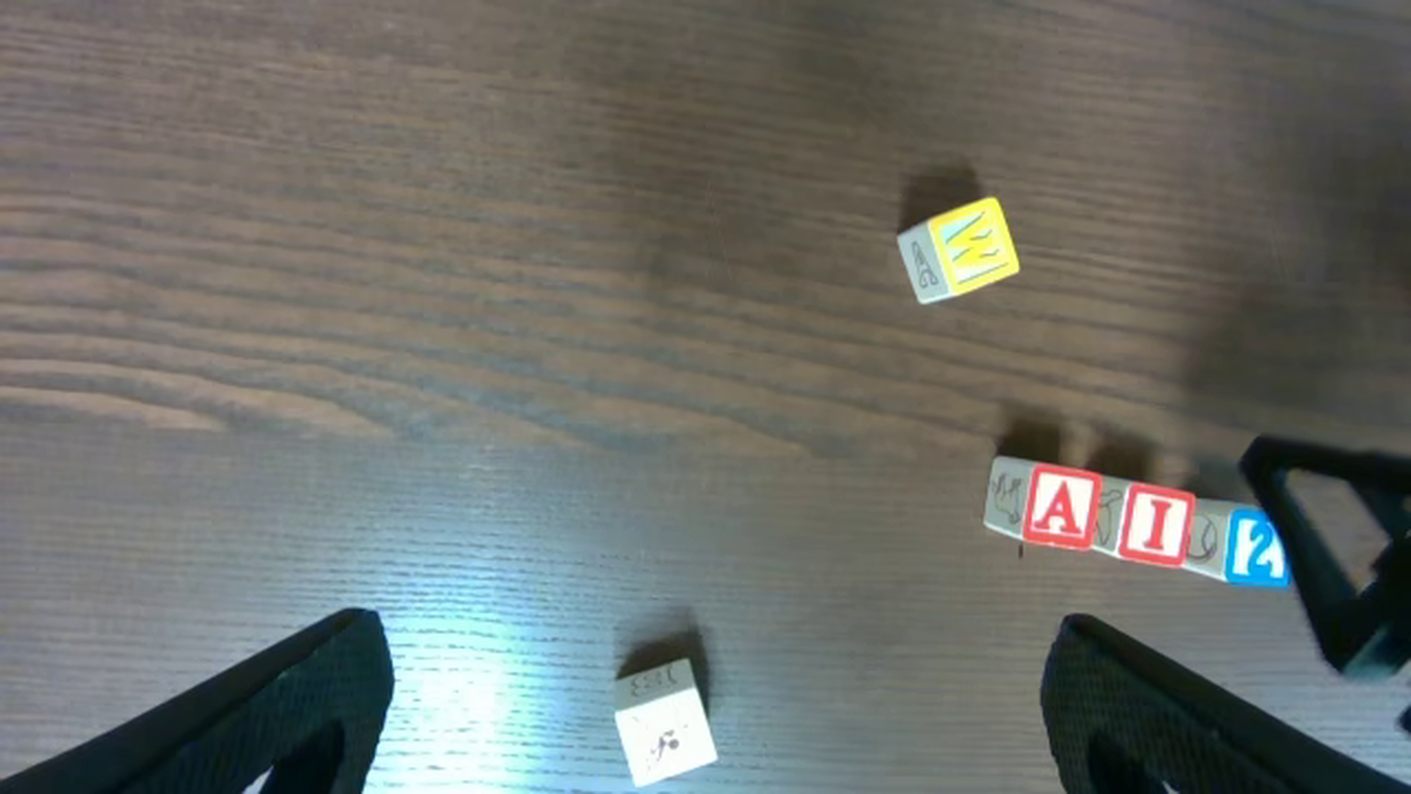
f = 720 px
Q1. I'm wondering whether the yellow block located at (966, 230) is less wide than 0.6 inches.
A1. no

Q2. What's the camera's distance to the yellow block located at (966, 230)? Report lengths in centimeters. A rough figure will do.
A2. Looks like 26 centimeters.

